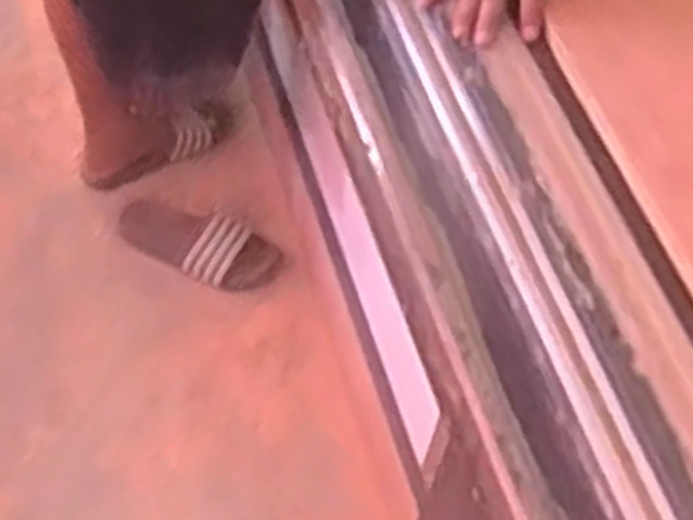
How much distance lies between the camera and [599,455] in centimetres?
90.1

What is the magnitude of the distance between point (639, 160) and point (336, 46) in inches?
15.47

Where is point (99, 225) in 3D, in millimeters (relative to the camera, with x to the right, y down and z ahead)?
(-402, -57, 1778)

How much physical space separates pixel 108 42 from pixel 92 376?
19.62 inches

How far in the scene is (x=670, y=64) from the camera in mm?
1046

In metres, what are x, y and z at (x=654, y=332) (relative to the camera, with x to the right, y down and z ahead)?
(0.242, 0.057, 0.927)

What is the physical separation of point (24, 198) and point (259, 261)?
40.9cm

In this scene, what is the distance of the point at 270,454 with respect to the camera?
156.7 cm

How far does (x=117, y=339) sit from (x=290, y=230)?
1.160 feet

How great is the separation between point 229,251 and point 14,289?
34.1 cm

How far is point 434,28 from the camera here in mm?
1132

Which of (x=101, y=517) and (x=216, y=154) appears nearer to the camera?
(x=101, y=517)

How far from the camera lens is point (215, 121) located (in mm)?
1825

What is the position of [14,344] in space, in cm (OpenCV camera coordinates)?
(-50.3, 12.9, 164.7)

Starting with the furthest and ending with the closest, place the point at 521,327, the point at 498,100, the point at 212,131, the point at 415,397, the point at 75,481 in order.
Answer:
the point at 212,131 > the point at 75,481 > the point at 415,397 > the point at 498,100 > the point at 521,327

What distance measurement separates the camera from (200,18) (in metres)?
1.395

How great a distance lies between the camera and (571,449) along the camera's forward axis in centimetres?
91.4

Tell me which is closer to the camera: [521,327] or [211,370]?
[521,327]

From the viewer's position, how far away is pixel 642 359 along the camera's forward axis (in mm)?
913

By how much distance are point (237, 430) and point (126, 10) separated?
608 millimetres

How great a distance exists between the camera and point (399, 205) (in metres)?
1.121

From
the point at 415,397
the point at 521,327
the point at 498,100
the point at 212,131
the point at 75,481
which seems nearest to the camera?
the point at 521,327
